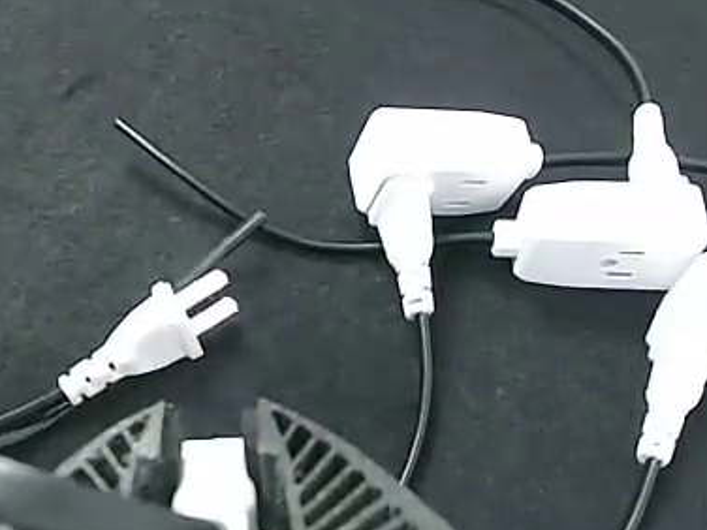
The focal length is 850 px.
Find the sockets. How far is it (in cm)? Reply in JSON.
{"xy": [602, 233], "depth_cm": 23.6}
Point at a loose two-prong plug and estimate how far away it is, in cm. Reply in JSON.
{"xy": [153, 335], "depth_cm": 22.4}
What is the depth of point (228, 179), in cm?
27.3
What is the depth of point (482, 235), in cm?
25.8
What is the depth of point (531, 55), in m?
0.306
